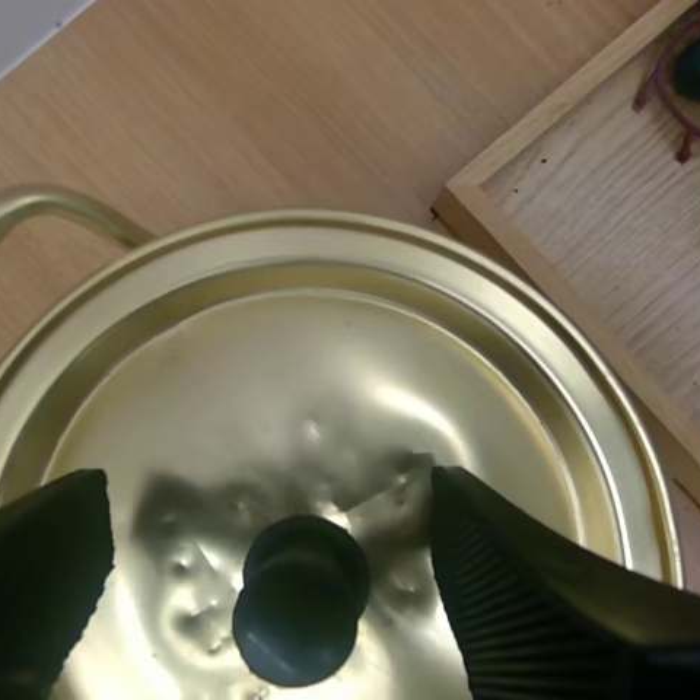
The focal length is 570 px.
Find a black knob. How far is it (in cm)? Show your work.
Position in the image: (299, 579)
Opposite edges: (242, 588), (360, 615)
Size in the image = √((360 − 242)² + (615 − 588)²) = 121 px
Real size ≈ 2.2 cm
Depth = focal length × real size / size in the image = 570 × 2.2 / 121 = 10.4 cm
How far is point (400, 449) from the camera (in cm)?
13.1
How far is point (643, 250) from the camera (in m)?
0.20
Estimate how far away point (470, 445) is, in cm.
13.3
